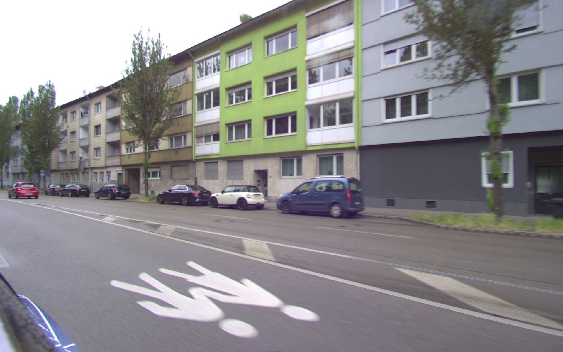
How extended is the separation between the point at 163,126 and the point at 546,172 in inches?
962

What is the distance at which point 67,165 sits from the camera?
145 feet

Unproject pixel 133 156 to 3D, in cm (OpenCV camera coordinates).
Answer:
(-1612, -204, 3282)

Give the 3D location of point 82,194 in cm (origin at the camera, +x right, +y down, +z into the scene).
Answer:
(-2140, 201, 3212)

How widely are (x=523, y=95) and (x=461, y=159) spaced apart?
11.3ft

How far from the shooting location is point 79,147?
42036 mm

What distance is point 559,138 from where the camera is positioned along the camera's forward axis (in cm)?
1169

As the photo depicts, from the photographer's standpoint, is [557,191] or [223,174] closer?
[557,191]

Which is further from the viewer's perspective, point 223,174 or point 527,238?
point 223,174

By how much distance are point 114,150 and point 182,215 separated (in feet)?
98.9

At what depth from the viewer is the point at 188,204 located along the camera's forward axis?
63.8 ft

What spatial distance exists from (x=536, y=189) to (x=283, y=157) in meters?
13.5

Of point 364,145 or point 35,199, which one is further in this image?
point 35,199

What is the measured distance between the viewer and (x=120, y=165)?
114ft

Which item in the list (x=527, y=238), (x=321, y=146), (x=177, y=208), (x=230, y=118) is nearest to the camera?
(x=527, y=238)

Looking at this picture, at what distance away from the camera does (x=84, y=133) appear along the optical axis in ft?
140

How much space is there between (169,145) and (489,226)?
87.1ft

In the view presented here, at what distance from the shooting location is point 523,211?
40.5ft

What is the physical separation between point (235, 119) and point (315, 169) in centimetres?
806

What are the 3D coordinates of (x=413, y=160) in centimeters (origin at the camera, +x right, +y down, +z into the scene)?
(712, -75, 1535)

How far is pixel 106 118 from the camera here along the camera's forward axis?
3740 centimetres

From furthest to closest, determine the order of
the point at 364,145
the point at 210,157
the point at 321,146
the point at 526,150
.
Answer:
1. the point at 210,157
2. the point at 321,146
3. the point at 364,145
4. the point at 526,150

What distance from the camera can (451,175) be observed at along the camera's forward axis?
14.1 metres
